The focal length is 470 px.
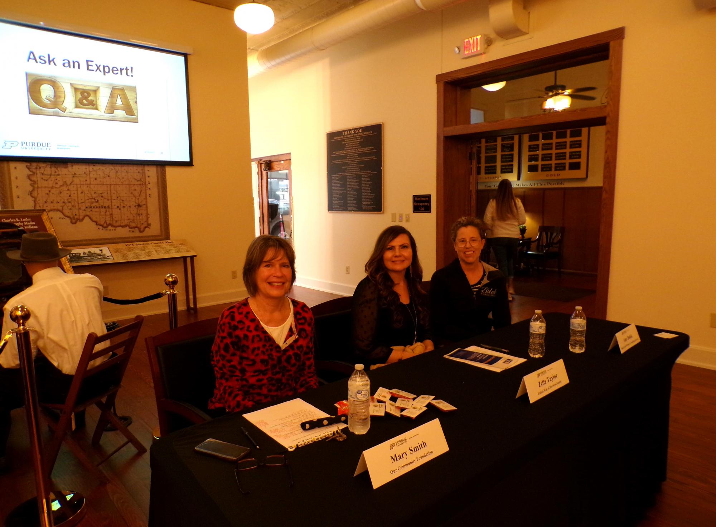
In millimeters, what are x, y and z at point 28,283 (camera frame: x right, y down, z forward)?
(-2778, 168, 4000)

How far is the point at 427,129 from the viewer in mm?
5695

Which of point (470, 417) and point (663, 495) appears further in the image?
point (663, 495)

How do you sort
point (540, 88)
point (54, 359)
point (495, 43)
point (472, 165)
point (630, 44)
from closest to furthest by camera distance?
point (54, 359)
point (630, 44)
point (495, 43)
point (472, 165)
point (540, 88)

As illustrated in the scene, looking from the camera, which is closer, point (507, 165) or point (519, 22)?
point (519, 22)

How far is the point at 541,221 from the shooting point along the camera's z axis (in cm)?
874

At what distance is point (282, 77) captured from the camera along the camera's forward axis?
25.8 feet

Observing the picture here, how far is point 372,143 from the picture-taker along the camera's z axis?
639 centimetres

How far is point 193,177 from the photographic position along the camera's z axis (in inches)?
229

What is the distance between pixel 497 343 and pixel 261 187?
7408 mm

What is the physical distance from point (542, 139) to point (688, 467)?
7.11 m

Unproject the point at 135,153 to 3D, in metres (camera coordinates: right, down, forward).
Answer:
(-2.49, -1.23, 5.32)

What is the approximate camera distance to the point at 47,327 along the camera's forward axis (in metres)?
2.29

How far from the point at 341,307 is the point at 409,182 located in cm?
376

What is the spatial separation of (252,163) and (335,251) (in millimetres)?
3074

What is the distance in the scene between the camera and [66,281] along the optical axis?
2.36 metres

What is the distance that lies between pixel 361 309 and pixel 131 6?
4858 mm

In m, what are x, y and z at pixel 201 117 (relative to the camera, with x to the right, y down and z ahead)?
(-1.91, -1.78, 5.80)

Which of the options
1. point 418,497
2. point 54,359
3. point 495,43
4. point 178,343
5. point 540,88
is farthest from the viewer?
point 540,88

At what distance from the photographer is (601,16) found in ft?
13.4

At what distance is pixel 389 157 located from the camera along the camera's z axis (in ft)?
20.4

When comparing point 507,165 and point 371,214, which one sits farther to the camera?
point 507,165

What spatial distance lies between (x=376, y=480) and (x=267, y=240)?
119 cm
